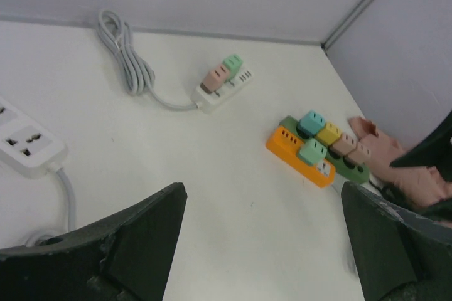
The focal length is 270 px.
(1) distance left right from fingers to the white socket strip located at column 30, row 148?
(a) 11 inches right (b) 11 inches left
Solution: (b)
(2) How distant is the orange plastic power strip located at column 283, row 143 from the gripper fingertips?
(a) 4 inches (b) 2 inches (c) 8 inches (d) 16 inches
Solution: (d)
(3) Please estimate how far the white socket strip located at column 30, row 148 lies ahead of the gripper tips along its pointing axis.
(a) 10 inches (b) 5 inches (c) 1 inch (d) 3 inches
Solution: (b)
